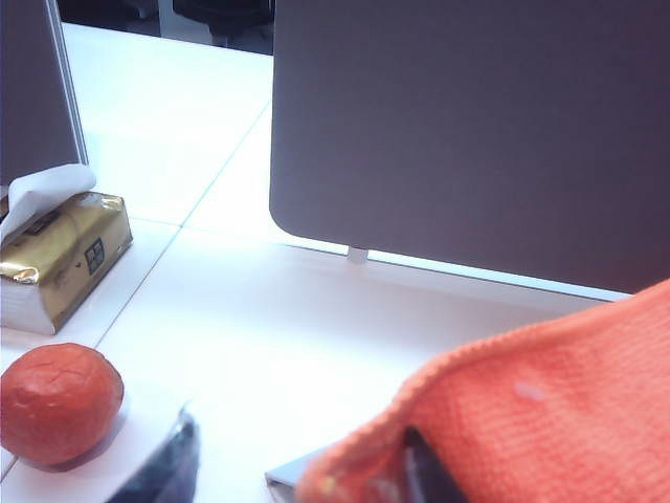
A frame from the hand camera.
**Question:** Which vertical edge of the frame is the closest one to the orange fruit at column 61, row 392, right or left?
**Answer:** left

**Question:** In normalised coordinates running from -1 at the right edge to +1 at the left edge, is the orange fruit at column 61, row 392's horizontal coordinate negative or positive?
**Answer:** positive

